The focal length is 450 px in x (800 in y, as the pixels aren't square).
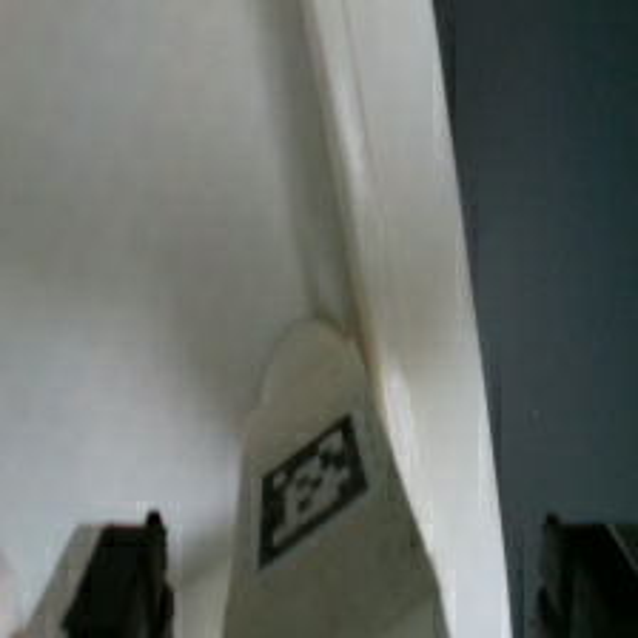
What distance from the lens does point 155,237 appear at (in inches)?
5.16

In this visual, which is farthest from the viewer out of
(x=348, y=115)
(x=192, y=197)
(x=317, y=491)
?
(x=192, y=197)

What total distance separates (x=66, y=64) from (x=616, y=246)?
0.569 ft

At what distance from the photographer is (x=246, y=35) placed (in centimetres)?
12.7

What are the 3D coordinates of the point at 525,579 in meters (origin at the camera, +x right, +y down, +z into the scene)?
(0.074, 0.055, 0.165)

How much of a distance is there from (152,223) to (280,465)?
65 mm

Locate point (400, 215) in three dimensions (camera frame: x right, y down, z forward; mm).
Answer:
(19, -14, 114)

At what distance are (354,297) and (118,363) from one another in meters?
0.07

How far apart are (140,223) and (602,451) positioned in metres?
0.16

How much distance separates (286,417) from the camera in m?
0.10

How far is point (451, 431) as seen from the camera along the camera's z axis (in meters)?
0.12

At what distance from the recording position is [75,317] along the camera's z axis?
0.13 m

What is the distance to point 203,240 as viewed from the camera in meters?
0.13

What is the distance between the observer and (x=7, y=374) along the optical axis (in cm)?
13.1

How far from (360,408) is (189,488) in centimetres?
7.2

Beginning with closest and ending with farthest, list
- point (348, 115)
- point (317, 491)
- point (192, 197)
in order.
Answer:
point (317, 491), point (348, 115), point (192, 197)

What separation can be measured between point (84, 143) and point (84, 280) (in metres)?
0.02

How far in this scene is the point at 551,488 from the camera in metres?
0.16

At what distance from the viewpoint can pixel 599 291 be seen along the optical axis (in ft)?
0.51

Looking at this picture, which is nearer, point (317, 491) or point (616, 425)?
point (317, 491)

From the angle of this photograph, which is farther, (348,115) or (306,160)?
(306,160)

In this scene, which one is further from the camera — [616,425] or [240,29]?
[616,425]

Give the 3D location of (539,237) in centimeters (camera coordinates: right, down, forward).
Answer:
(7.1, -1.4, 14.9)
